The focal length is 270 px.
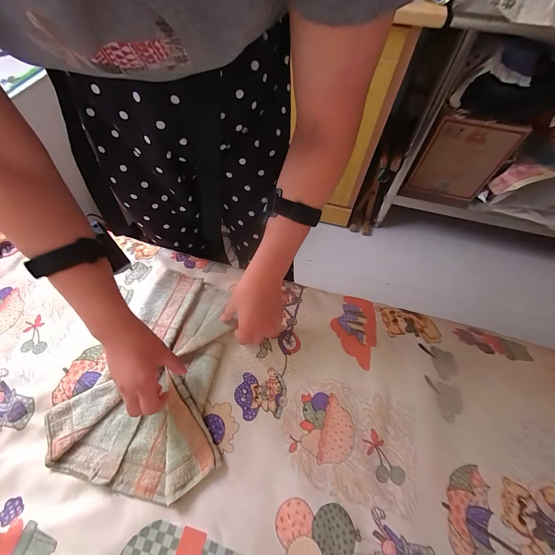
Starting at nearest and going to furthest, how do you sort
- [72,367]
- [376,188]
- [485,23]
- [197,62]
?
1. [197,62]
2. [72,367]
3. [485,23]
4. [376,188]

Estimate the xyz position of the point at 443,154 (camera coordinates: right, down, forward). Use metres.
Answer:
(0.619, -0.460, 1.026)

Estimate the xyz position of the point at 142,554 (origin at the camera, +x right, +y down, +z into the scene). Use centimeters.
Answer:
(-15.6, 32.0, 30.7)

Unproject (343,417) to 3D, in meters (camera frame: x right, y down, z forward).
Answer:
(0.093, 0.197, 0.382)

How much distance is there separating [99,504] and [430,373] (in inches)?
18.93

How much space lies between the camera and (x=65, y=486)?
0.34 m

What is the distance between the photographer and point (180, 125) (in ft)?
1.08

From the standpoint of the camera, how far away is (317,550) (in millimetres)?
319

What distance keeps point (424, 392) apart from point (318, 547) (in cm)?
23.9

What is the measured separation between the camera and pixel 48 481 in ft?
1.10

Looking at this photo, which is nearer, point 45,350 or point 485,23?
point 45,350

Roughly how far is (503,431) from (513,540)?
0.389ft

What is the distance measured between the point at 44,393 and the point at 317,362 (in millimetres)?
399

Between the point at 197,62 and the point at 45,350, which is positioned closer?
the point at 197,62

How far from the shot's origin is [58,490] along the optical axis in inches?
13.09

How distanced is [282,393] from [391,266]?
103.4cm

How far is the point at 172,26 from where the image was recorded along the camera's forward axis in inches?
7.06

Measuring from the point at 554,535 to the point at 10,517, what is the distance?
0.65 meters

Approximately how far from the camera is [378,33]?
204mm

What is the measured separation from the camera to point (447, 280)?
1241 mm

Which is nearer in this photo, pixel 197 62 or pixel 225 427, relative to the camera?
pixel 197 62

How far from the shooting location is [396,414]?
1.269ft

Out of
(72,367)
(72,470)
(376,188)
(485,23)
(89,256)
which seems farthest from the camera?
(376,188)
